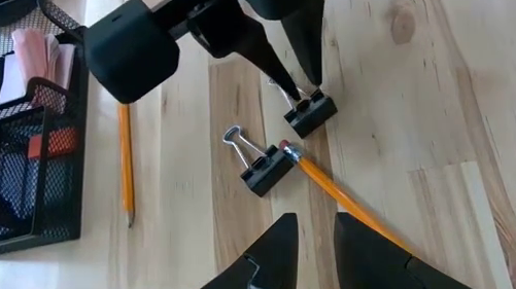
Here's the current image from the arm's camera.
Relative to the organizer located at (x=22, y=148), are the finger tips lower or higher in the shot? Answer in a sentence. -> In the shot, the finger tips appear lower than the organizer located at (x=22, y=148).
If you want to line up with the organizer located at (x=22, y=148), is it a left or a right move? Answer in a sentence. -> From the hand's current position, the organizer located at (x=22, y=148) is to the left.
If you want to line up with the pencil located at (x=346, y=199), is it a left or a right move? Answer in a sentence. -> From the hand's current position, the pencil located at (x=346, y=199) is to the right.
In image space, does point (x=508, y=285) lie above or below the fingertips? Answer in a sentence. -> Point (x=508, y=285) appears below the fingertips in the image.
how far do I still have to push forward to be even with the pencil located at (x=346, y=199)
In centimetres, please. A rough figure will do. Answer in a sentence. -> Projected onto the approach axis, the distance from the fingertips to the pencil located at (x=346, y=199) comes to 10 centimetres.
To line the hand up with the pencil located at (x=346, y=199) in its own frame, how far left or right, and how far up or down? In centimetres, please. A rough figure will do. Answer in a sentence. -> To center the pencil located at (x=346, y=199) on the tool axis, the gripper moves 2 centimetres right and 3 centimetres down.
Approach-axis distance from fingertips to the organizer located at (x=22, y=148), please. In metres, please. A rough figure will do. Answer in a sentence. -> Along the tool axis, the organizer located at (x=22, y=148) sits beyond the tool tip by 0.19 metres.
